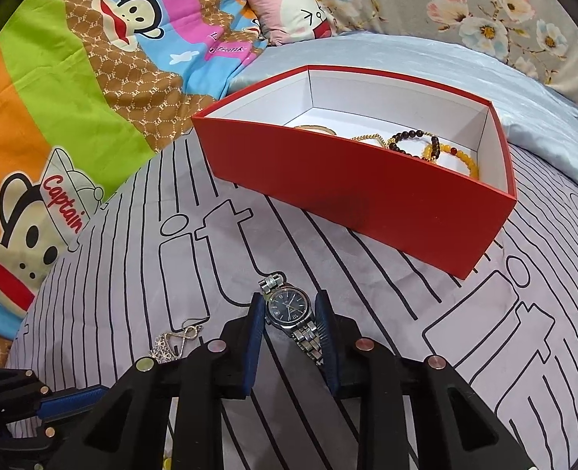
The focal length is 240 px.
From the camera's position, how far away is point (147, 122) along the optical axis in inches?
13.06

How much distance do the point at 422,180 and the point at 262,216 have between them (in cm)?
11.3

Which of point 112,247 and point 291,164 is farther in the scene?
point 112,247

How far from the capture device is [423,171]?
9.0 centimetres

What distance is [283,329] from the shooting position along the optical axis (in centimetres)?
11.7

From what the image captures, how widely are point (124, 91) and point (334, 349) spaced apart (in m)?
0.45

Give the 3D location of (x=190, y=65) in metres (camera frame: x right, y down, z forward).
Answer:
(-0.195, -0.339, 0.361)

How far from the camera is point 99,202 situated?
24.5 centimetres

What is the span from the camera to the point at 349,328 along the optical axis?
0.297 ft

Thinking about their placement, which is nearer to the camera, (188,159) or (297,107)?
(188,159)

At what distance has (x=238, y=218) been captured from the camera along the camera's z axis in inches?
6.98

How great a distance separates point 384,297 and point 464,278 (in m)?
0.05

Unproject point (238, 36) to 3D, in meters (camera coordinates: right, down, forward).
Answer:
(-0.141, -0.561, 0.498)

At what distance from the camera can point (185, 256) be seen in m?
0.16

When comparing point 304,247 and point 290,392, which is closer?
point 290,392

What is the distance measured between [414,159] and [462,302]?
86mm

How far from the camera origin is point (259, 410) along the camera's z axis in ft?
0.31
